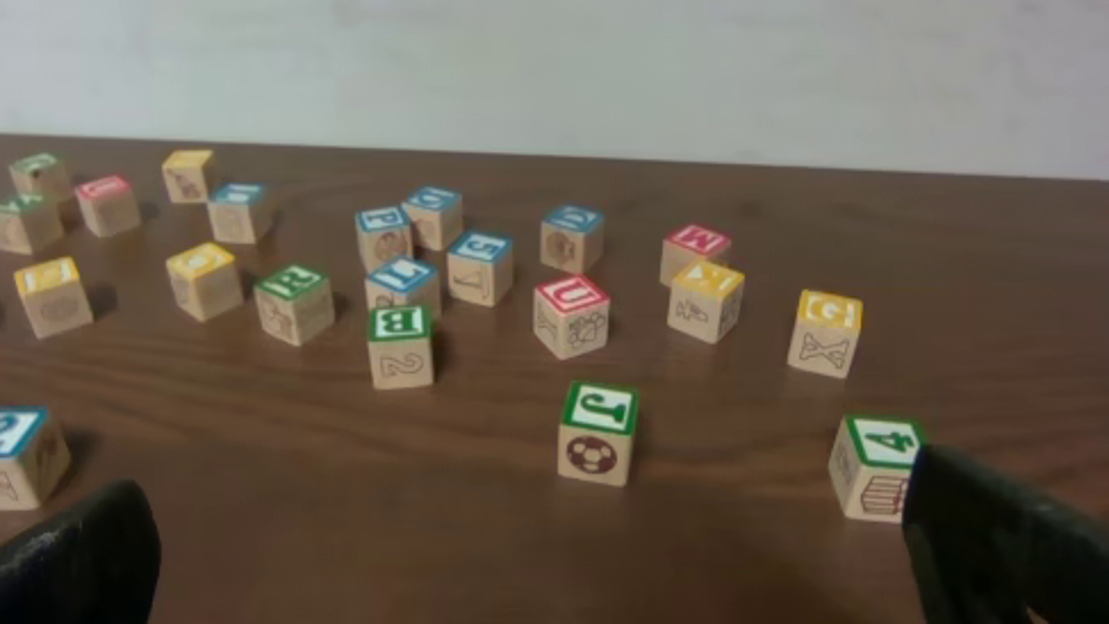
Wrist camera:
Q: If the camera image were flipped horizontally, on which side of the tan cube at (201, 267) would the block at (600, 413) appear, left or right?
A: left
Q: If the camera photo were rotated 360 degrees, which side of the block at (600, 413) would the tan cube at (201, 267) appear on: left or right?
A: left
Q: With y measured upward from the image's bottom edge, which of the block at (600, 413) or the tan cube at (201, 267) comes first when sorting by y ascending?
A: the block
